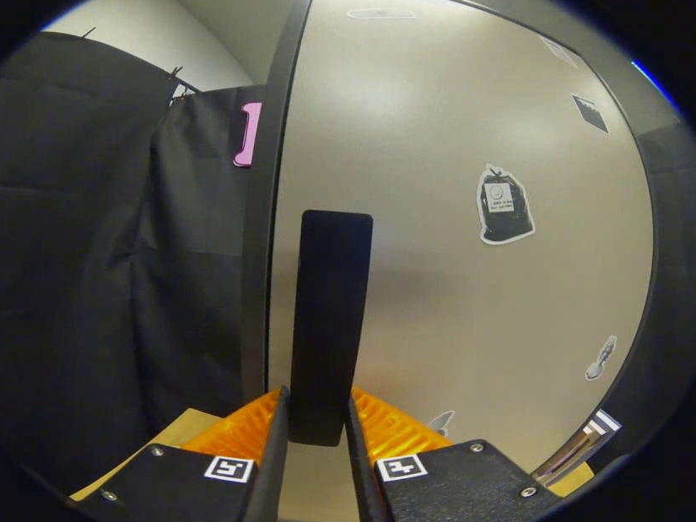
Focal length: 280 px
Depth of the dark bag-shaped sticker at (504, 206) from the viewer, in millimeters? Use a full sentence.

The distance between the lens and the dark bag-shaped sticker at (504, 206) is 140 millimeters.

What's farther from the viewpoint: the spot at pixel (384, 410) or the spot at pixel (449, 205)? Use a full sentence.

Comparing how far the spot at pixel (384, 410) and the spot at pixel (449, 205) are from the camera, the farther is the spot at pixel (449, 205).

The spot at pixel (244, 156) is it farther from camera than the spot at pixel (404, 113)? Reply YES or NO.

YES.

the depth at the spot at pixel (116, 233), in millimeters? Use a full sentence.

The image puts the spot at pixel (116, 233) at a depth of 703 millimeters.

Estimate the true distance between the spot at pixel (449, 205) and the dark bag-shaped sticker at (504, 206). (in millimeters) Use a full sentence.

The vector from the spot at pixel (449, 205) to the dark bag-shaped sticker at (504, 206) has a length of 37 millimeters.

Is the spot at pixel (492, 334) in excess of 250 millimeters from the lens? Reply YES or NO.

NO.

